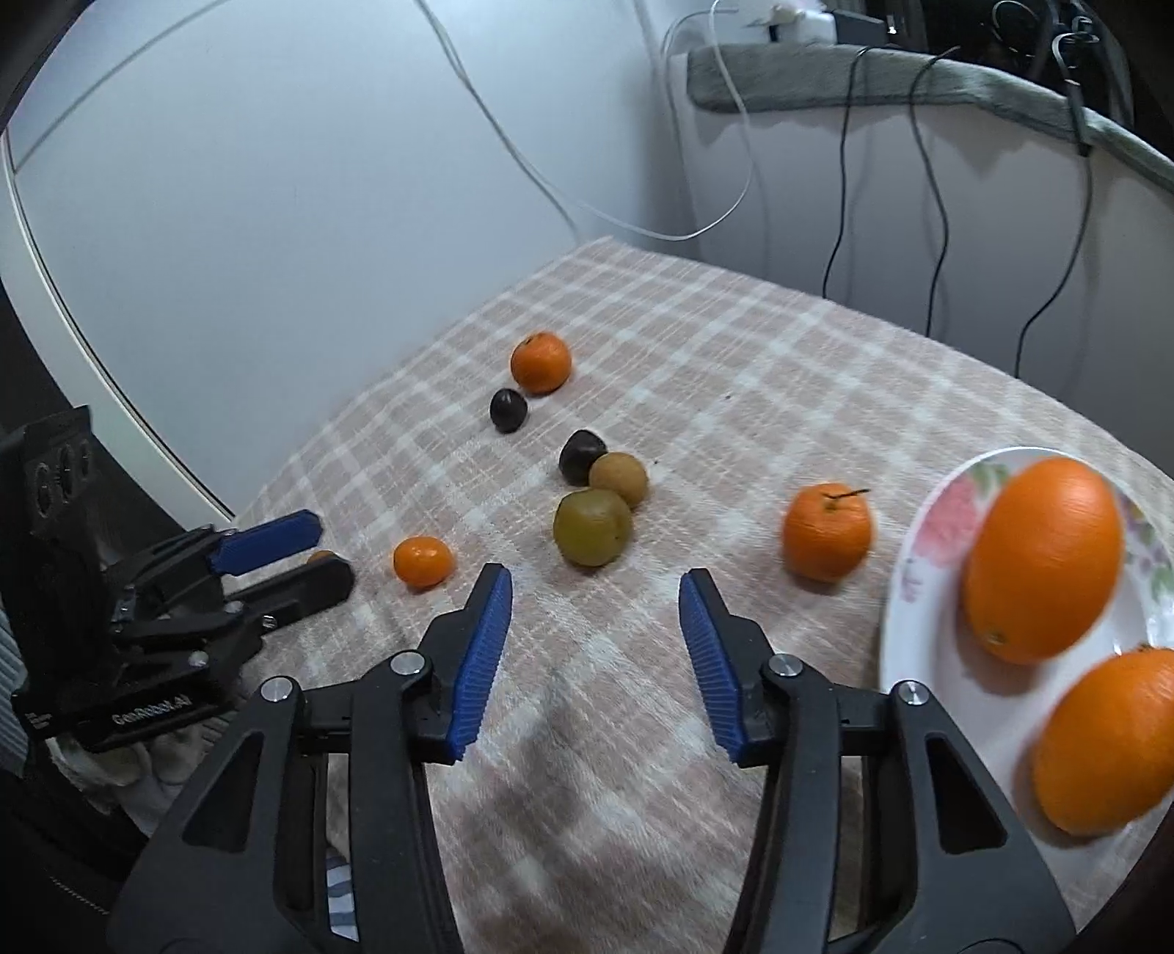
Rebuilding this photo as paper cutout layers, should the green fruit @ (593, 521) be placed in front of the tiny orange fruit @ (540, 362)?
yes

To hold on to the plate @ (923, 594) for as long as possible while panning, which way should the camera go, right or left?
right

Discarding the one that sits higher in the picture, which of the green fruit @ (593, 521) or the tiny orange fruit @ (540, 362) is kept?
the green fruit

